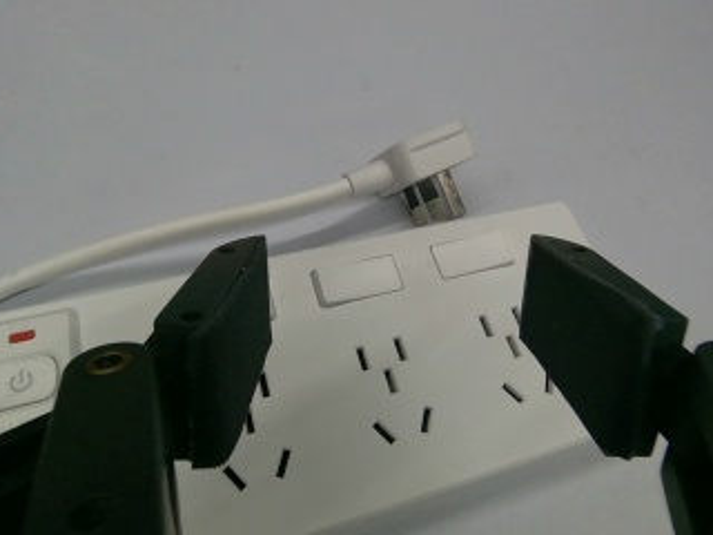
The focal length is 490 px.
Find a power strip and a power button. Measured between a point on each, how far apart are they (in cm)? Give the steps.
Power strip: pixel (406, 404), depth: about 14.7 cm
Power button: pixel (23, 377), depth: about 13.5 cm
Gap in the image plane: about 10.9 cm
Depth gap = 14.7 - 13.5 = 1.2 cm
Distance = sqrt(gap in the image plane^2 + depth gap^2) = sqrt(10.9^2 + 1.2^2) = 11.0 cm
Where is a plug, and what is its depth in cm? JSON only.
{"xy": [408, 170], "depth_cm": 18.0}
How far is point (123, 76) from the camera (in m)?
0.222
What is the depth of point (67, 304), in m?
0.148
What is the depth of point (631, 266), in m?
0.209
